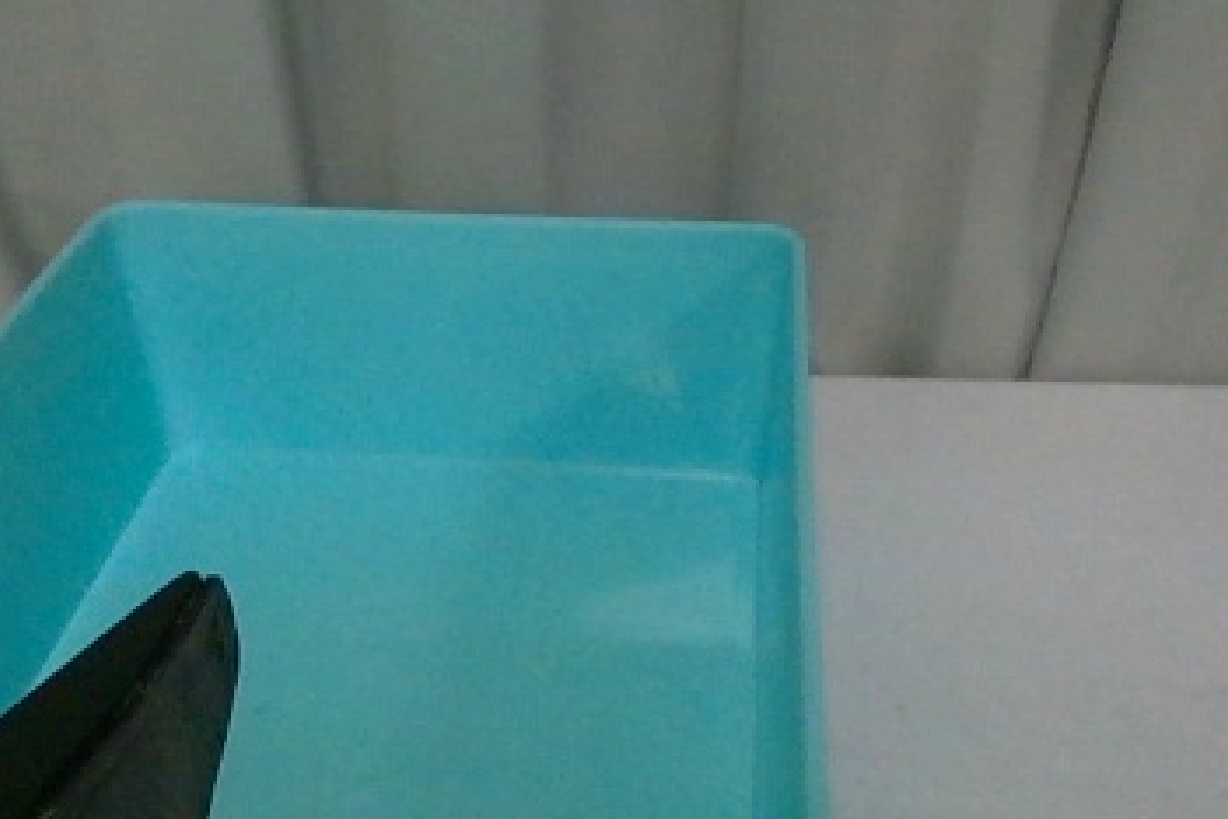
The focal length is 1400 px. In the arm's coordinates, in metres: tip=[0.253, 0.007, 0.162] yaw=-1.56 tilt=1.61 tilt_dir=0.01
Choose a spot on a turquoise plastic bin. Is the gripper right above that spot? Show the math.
Turquoise plastic bin: pixel (484, 460)
Spot straight below the gripper: below the image
Gap right in the image ≈ -0.064 m
Gap up in the image ≈ 0.345 m
Image right, in the arm's axes = (cos(yaw), sin(yaw)) = (cos(-1.56), sin(-1.56)) = (0.011, -1.000)
Image up, in the arm's axes = (-sin(yaw), cos(yaw)) = (1.000, 0.011)
Move = gap right × image right + gap up × image up = -0.064 × (0.011, -1.000) + 0.345 × (1.000, 0.011) = (0.344, 0.068) m
Goal = tip + move = (0.253, 0.007) + (0.344, 0.068) = (0.597, 0.075) m
Distance to move = √(0.344² + 0.068²) = 0.351 m
Lined up (within 0.02 m)? 0.351 ≥ 0.02, so no
